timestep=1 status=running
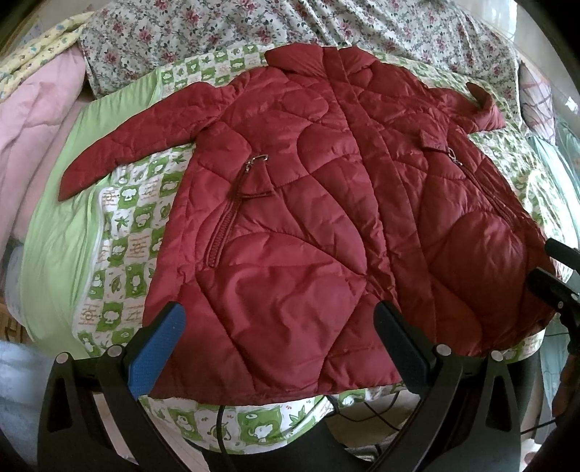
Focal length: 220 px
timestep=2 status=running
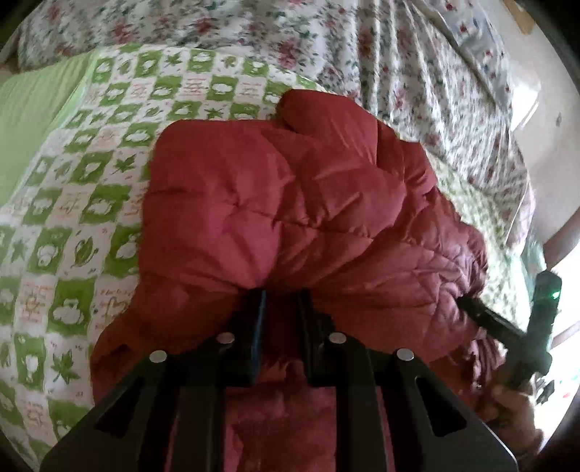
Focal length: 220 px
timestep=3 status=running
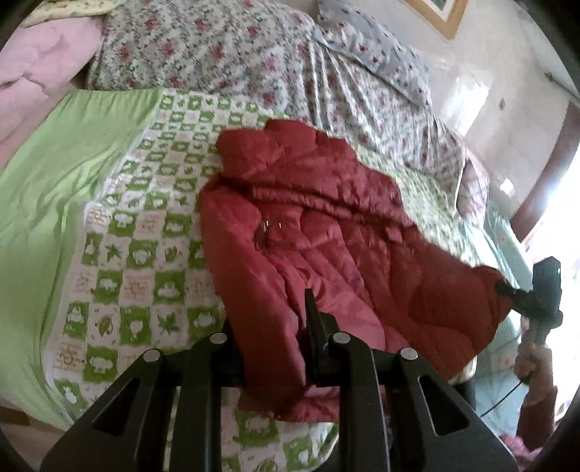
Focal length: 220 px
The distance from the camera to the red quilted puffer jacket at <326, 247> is 33.3 centimeters.
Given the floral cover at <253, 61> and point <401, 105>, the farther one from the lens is point <401, 105>.
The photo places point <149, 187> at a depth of 31.1 centimeters.
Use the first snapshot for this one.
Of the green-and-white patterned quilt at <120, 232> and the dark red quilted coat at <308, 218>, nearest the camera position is the dark red quilted coat.
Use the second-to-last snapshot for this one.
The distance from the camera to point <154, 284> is 9.6 centimeters.
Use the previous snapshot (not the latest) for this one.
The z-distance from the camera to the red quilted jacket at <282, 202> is 12.9 centimeters.
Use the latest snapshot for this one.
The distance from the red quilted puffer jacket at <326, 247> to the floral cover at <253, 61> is 52.2 centimeters.
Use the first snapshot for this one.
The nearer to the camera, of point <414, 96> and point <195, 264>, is point <195, 264>.
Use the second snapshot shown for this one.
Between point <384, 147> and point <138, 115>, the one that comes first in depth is point <138, 115>.
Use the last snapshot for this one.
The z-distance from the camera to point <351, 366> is 6.1 centimeters.
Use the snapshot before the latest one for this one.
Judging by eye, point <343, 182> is 13.8 centimeters from the camera.
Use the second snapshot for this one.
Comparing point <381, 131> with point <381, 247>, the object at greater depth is point <381, 131>.
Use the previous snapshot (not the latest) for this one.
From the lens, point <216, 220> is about 11.1 centimeters away.
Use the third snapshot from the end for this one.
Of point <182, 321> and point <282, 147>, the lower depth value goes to point <182, 321>.
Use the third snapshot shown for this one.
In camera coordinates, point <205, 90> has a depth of 50.9 centimeters.
